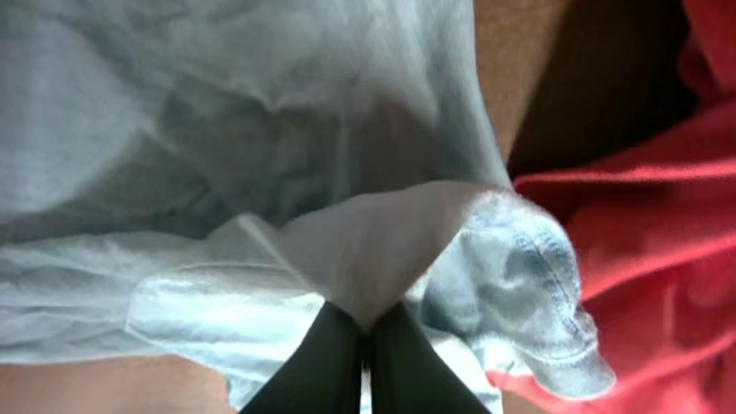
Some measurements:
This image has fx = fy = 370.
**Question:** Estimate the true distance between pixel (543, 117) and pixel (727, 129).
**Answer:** 6.0 centimetres or so.

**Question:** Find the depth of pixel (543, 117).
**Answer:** Roughly 15.8 centimetres from the viewpoint.

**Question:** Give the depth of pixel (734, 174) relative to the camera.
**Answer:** That's 10.4 centimetres.

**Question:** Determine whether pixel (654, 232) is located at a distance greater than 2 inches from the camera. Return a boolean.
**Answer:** true

